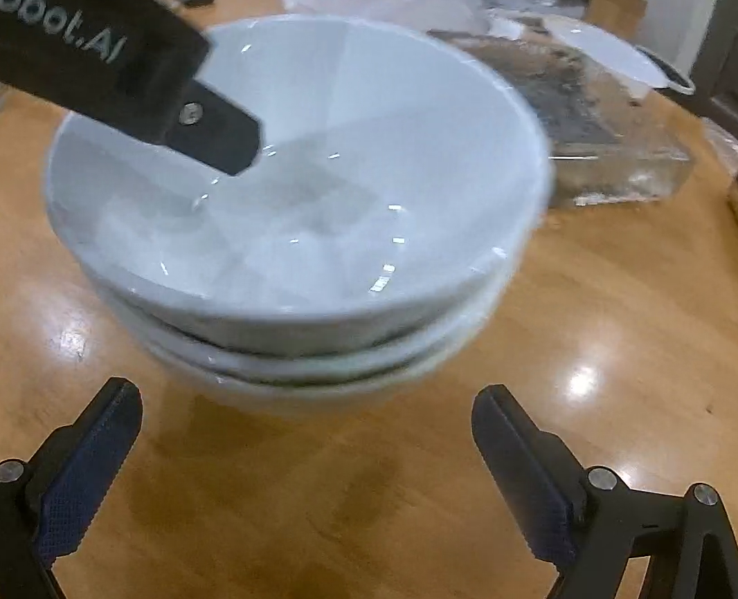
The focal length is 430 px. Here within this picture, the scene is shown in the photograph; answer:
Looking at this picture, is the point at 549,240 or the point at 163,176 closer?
the point at 163,176

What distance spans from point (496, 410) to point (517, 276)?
10.3 cm

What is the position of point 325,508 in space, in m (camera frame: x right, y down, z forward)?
(-0.012, 0.069, 0.127)

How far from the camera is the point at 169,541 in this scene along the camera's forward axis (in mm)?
112

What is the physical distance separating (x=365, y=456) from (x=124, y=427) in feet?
0.260

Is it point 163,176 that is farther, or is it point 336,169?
point 336,169

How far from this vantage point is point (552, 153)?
0.182 metres

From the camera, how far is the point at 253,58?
12.5 cm

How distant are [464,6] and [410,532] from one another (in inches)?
12.79

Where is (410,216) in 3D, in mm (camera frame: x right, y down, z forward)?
(15, -28, 145)

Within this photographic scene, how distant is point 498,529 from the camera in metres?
0.129

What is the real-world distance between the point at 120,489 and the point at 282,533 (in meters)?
0.058

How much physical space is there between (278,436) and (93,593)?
0.090 m

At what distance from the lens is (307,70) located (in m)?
0.133

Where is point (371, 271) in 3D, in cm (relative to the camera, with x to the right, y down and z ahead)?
(0.1, -1.0, 14.9)

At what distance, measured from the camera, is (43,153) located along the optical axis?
0.208 metres

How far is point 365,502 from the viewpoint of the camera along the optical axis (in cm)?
13.0

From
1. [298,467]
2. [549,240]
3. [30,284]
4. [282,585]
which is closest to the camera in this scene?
[282,585]

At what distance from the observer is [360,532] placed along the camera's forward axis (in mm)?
124

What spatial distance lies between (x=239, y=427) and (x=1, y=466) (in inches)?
3.37

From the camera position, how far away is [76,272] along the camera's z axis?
0.163 meters

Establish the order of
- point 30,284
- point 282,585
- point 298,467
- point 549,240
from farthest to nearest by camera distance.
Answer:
1. point 549,240
2. point 30,284
3. point 298,467
4. point 282,585

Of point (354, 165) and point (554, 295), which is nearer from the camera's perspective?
point (354, 165)
